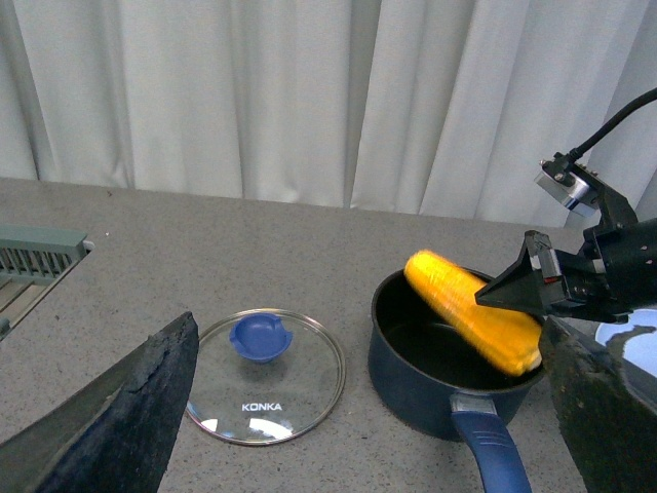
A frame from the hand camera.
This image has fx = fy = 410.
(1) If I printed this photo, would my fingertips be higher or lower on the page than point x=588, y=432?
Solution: higher
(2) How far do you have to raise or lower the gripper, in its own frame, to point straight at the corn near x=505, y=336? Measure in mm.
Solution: 157 mm down
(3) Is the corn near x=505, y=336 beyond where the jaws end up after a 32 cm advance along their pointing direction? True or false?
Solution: false
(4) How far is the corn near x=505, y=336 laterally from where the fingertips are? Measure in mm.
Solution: 134 mm right
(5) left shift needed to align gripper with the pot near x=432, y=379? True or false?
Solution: false
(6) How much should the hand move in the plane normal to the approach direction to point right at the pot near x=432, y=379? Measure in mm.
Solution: 74 mm right, 184 mm down
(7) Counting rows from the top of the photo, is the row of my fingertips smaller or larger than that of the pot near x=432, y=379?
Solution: smaller
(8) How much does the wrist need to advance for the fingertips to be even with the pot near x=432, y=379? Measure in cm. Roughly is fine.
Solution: 15 cm
